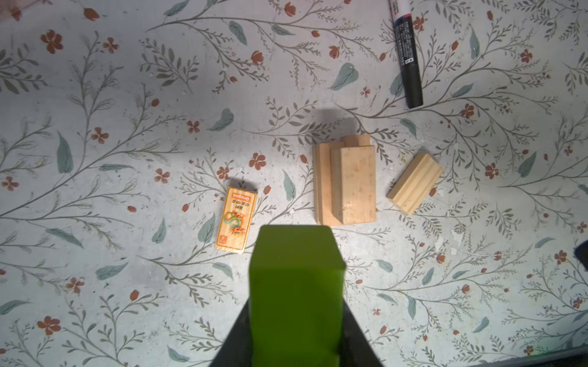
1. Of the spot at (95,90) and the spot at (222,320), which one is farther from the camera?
The spot at (222,320).
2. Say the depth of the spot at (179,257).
214 mm.
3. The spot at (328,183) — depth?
195 mm.
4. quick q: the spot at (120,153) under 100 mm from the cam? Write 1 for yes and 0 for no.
0
